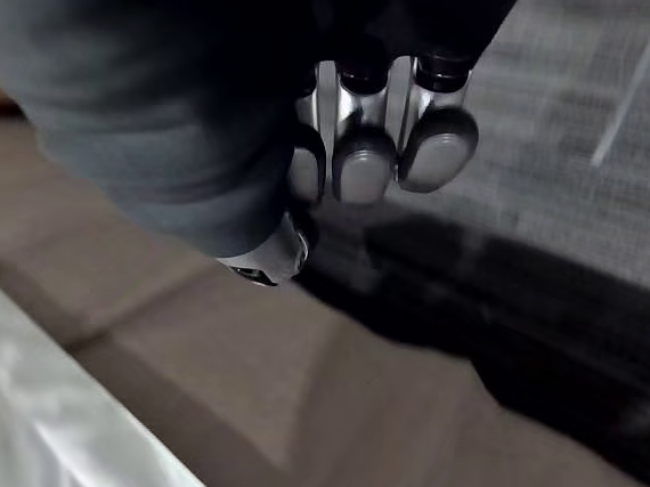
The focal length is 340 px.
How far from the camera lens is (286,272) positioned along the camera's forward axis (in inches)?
4.05

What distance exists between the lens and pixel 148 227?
0.068 m

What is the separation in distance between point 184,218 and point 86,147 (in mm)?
20

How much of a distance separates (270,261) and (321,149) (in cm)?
3.5

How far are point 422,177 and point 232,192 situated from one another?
0.229 feet

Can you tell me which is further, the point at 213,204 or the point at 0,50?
the point at 213,204

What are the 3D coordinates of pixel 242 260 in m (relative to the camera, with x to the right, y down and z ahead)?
(-0.021, 0.004, 0.088)

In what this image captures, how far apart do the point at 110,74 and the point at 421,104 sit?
0.088 metres

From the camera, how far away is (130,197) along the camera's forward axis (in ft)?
0.197

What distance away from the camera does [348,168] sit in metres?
0.110

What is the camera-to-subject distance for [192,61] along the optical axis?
0.047 meters

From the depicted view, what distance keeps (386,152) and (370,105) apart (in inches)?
0.65

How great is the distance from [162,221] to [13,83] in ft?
0.097

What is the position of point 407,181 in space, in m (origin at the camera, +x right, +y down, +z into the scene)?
(0.027, -0.020, 0.117)

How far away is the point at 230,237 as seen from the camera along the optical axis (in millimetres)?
75

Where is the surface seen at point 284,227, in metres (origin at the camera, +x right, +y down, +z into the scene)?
(-0.011, -0.004, 0.089)

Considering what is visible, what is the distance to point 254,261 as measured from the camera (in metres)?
0.090

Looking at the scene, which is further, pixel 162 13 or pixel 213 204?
pixel 213 204

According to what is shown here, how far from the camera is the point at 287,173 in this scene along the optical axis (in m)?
0.082

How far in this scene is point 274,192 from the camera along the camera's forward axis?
0.073 metres
